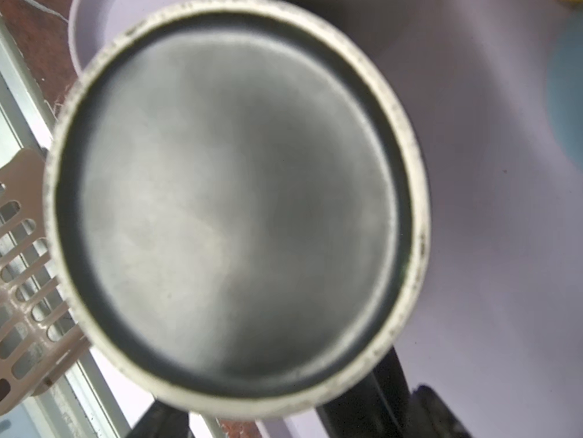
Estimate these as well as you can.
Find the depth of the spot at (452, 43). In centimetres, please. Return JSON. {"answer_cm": 15.1}
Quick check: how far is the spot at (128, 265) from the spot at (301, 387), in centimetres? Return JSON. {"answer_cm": 4.0}
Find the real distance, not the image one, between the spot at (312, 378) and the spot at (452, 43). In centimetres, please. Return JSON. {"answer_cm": 13.5}
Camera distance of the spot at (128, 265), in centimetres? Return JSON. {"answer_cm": 7.9}
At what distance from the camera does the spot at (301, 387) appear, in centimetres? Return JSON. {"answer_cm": 7.5}
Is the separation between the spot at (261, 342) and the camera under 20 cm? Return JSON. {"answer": true}
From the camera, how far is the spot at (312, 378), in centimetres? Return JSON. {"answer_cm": 7.5}
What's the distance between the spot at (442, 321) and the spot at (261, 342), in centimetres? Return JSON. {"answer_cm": 11.9}
